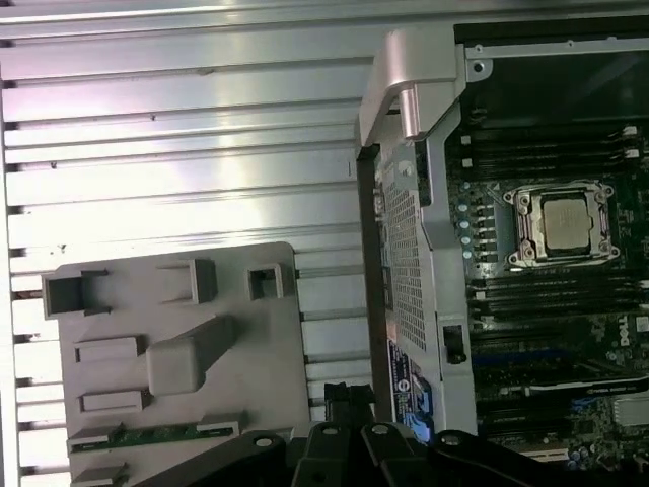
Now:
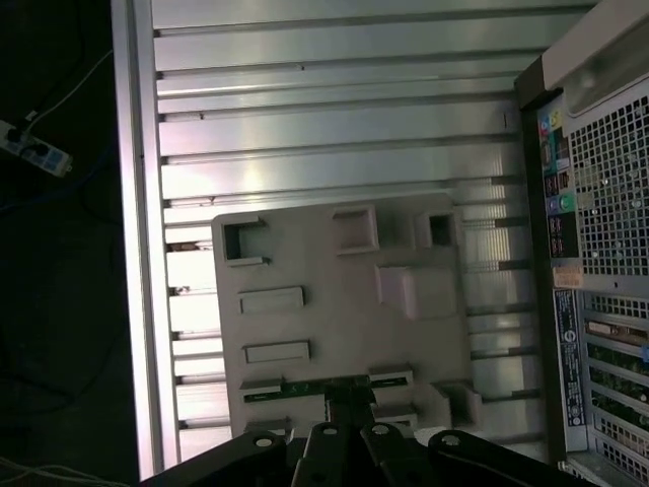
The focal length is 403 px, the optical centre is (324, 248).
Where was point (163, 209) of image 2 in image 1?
[10, 258]
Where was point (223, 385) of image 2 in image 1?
[65, 431]
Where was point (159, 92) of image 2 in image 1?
[8, 143]
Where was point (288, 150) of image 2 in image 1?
[137, 199]
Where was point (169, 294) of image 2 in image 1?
[16, 342]
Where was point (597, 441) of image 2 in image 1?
out of view
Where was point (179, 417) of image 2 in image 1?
[23, 463]
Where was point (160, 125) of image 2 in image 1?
[8, 175]
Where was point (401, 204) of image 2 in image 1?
[240, 253]
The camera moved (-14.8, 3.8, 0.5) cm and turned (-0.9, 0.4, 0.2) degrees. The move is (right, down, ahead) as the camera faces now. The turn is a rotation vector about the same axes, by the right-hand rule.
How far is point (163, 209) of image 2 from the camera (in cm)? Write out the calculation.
Match in image 1: (10, 258)
Lens distortion: small
With the camera's turn undone = (10, 258) rotated by (0.9, -0.4, -0.2) degrees = (6, 253)
Parallax in x = 6 − 163 = -157 px
Pixels from centre = 6 − 324 = -318 px
Depth = (focal length × move right − pixels from centre × move ahead) ÷ parallax = (403 × (-14.8) − (-318) × 0.5) ÷ (-157) = (-5964.4 − (-159)) ÷ (-157) = -5805.4 ÷ (-157) = 37.0 cm
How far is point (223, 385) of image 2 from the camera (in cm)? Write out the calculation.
Match in image 1: (65, 431)
Lens distortion: small
With the camera's turn undone = (65, 431) rotated by (0.9, -0.4, -0.2) degrees = (63, 425)
Parallax in x = 63 − 223 = -160 px
Pixels from centre = 63 − 324 = -261 px
Depth = (focal length × move right − pixels from centre × move ahead) ÷ parallax = (403 × (-14.8) − (-261) × 0.5) ÷ (-160) = (-5964.4 − (-130.5)) ÷ (-160) = -5833.9 ÷ (-160) = 36.5 cm
